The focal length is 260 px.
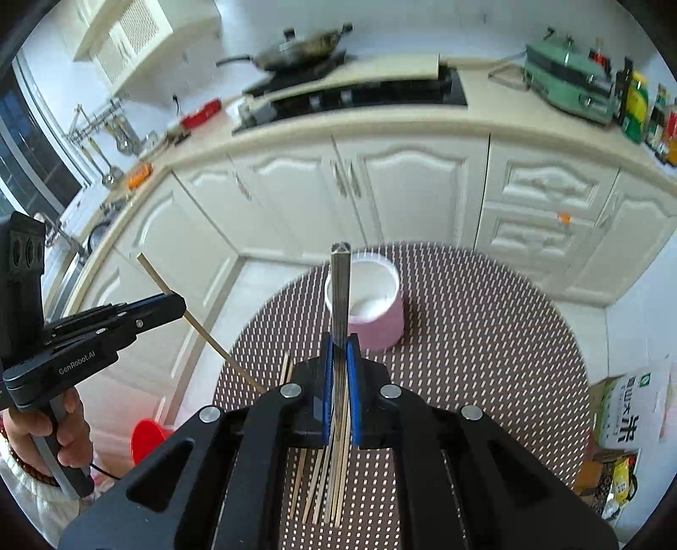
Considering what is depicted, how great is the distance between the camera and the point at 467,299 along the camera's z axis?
33.6 centimetres

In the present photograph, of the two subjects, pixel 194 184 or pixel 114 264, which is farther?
pixel 194 184

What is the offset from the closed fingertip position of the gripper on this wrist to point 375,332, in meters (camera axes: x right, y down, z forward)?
(0.040, 0.025, 0.149)

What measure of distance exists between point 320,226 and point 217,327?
811mm

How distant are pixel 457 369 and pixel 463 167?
50.5cm

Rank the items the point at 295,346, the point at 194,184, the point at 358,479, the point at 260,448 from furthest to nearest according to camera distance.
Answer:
the point at 194,184 → the point at 295,346 → the point at 358,479 → the point at 260,448

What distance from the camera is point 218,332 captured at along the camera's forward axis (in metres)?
1.280

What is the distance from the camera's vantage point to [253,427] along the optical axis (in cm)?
6.1

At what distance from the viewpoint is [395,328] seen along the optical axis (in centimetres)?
29.9

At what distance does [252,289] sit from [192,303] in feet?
1.136

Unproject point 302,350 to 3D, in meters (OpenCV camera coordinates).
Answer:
(-0.051, 0.108, 0.364)

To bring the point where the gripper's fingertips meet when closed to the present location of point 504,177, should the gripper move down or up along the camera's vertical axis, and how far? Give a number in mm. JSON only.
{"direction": "up", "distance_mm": 286}

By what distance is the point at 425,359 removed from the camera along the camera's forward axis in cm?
31.0

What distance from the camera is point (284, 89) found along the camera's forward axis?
0.638 metres

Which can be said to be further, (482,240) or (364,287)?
(482,240)

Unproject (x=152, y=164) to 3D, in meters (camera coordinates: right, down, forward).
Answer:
(-0.968, -0.581, 1.020)

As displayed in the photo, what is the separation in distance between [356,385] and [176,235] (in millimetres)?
1223

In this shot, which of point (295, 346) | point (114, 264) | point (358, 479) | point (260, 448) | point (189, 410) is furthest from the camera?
point (189, 410)

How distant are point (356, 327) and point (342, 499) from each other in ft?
0.732

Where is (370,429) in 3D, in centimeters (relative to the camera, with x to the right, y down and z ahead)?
(0.9, 4.4, 6.6)

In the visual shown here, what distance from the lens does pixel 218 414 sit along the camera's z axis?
6.3cm

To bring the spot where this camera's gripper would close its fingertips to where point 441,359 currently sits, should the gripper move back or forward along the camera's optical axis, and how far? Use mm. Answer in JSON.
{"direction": "forward", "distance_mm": 174}

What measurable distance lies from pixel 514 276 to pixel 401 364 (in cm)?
21.7

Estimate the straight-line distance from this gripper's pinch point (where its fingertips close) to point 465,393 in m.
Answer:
0.236

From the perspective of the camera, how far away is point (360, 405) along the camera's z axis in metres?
0.074

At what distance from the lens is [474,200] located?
2.089 ft
